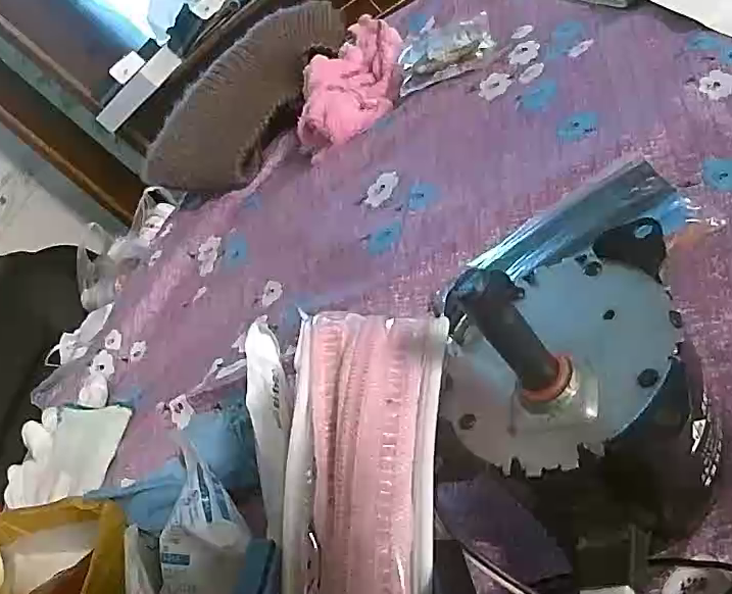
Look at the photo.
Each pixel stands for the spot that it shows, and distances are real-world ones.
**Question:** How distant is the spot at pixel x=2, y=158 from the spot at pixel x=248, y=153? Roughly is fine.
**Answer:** 59 inches

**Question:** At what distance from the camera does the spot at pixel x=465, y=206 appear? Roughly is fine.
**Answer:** 11 inches

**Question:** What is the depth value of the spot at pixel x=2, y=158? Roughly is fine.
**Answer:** 64 inches

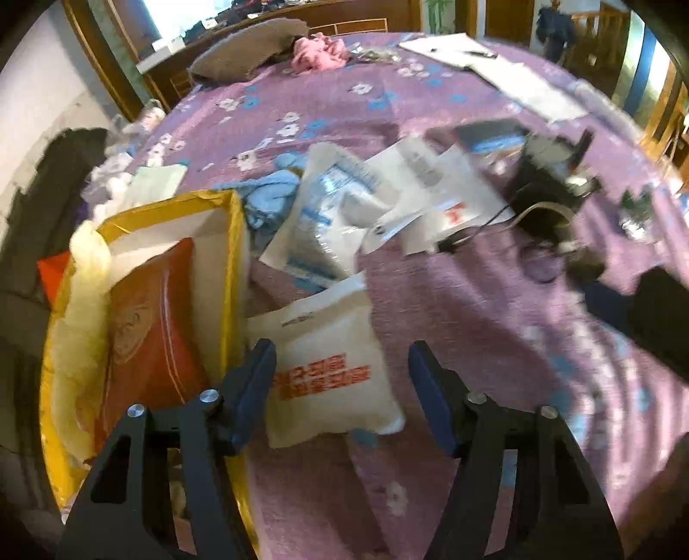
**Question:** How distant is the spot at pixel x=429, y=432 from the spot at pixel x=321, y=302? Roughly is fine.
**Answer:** 3 inches

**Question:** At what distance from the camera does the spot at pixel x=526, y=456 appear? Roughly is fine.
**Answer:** 2 inches

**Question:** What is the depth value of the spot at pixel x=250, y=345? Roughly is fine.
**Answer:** 6 inches

